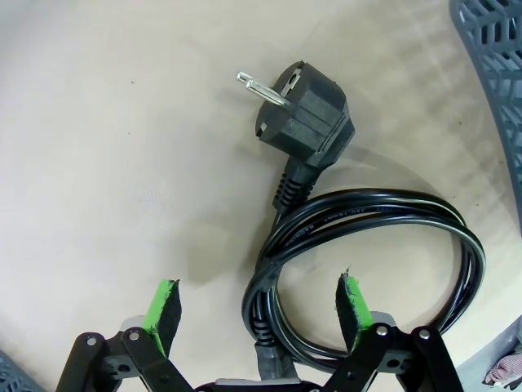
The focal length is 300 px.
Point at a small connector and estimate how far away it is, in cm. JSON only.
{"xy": [303, 120], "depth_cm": 10.7}
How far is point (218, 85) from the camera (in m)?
0.133
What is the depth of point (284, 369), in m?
0.159
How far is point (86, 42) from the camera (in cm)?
12.2
